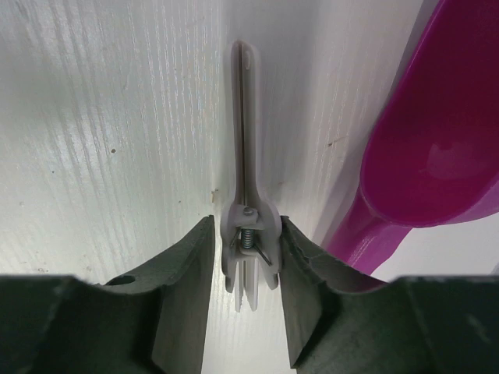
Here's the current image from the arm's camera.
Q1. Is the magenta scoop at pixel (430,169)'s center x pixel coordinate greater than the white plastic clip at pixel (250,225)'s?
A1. Yes.

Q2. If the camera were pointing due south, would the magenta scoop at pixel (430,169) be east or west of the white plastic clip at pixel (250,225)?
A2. West.

